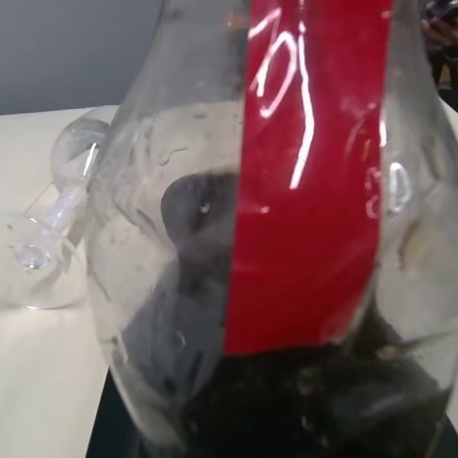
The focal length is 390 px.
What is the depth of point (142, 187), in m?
0.115
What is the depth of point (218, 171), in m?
0.080
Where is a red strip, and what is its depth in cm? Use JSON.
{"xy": [307, 214], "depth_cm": 5.7}
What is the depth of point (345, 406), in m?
0.065
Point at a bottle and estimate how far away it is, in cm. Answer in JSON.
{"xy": [286, 250], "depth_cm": 5.7}
